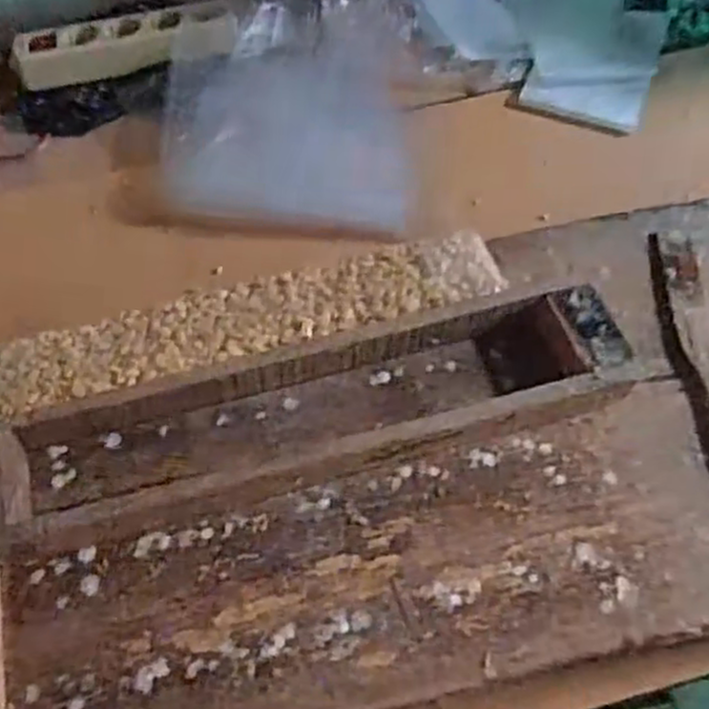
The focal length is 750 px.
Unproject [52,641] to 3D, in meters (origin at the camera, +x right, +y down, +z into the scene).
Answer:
(-0.180, 0.171, 0.427)

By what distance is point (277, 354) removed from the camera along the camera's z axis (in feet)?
1.673

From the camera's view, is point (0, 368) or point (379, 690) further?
point (0, 368)

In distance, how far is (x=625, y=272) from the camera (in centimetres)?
60.9

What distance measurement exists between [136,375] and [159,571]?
129 mm

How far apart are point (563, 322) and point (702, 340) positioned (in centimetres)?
11.2

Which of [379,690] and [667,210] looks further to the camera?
[667,210]

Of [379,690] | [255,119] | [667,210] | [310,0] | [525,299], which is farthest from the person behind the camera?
[310,0]

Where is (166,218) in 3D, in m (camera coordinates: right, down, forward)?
(-0.176, -0.126, 0.677)

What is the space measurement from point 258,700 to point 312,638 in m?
0.047

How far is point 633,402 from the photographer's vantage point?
1.809ft

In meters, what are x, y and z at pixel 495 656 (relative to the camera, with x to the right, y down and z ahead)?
(0.079, 0.175, 0.449)

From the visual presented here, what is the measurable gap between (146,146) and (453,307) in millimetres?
375

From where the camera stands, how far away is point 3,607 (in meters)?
0.428

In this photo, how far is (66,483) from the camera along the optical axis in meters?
0.483

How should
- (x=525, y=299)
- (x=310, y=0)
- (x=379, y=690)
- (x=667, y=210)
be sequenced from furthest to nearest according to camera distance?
(x=310, y=0), (x=667, y=210), (x=525, y=299), (x=379, y=690)

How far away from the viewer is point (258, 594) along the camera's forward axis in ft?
1.495

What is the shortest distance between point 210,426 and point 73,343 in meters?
0.112

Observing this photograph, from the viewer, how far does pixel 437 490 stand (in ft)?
1.648

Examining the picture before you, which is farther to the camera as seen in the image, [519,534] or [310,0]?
[310,0]

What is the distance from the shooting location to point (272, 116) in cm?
73.0

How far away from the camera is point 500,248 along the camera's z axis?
2.016ft

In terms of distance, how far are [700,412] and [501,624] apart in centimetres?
21.0
